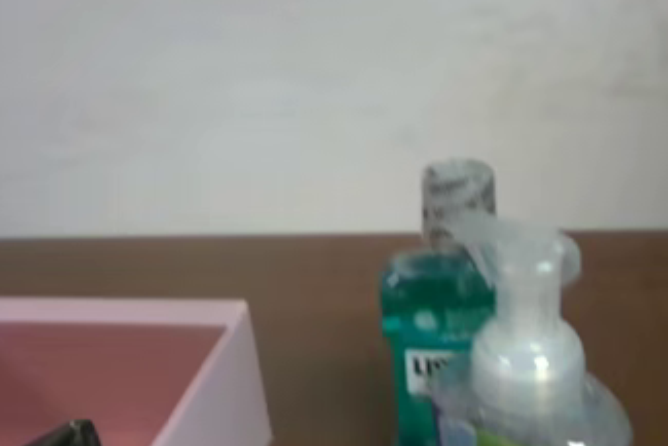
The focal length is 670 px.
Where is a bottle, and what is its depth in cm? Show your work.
Position in the image: (535, 430)
Edge pixels: (434, 399), (615, 399)
Size in the image = 615 - 434 = 181 px
Actual size ≈ 6.8 cm
Depth = focal length · actual size / size in the image = 670 · 6.8 / 181 = 25.2 cm
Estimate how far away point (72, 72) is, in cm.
62.9
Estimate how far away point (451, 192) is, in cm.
27.2
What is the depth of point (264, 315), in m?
0.518
